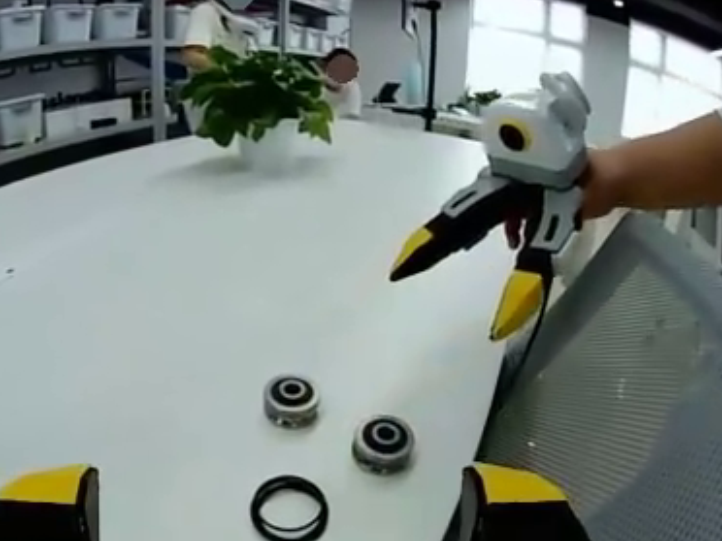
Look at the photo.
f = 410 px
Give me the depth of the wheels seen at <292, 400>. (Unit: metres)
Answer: I'd say 0.282 metres.
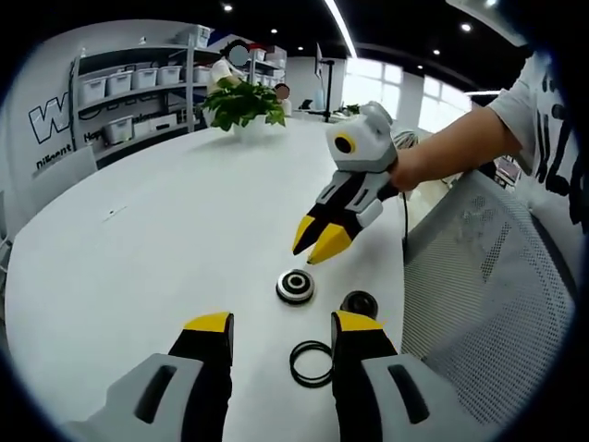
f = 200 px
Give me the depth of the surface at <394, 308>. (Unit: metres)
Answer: I'd say 0.203 metres.
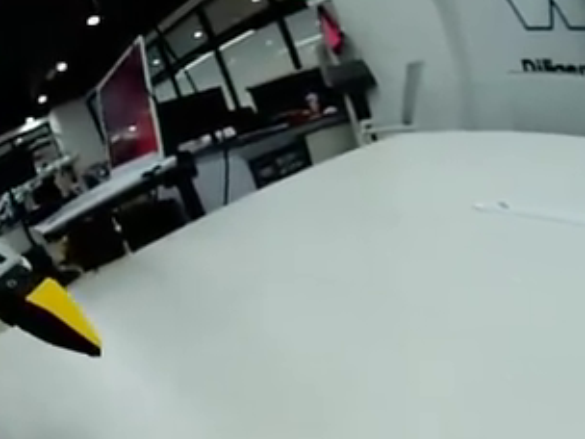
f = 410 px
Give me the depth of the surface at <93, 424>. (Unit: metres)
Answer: I'd say 0.221 metres.
